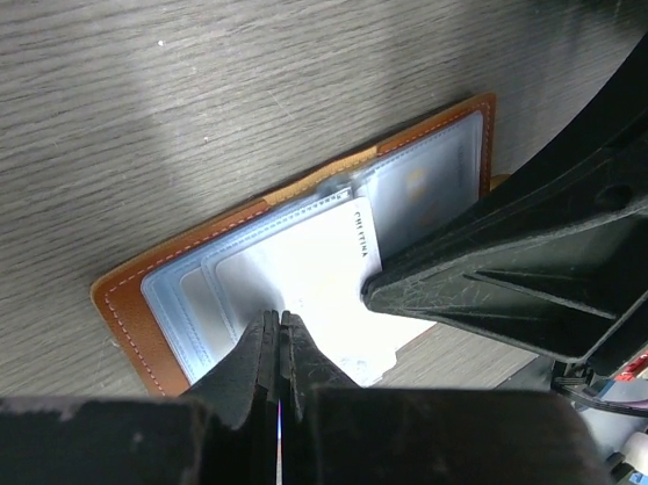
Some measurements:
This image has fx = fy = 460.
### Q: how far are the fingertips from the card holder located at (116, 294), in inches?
about 2.0 in

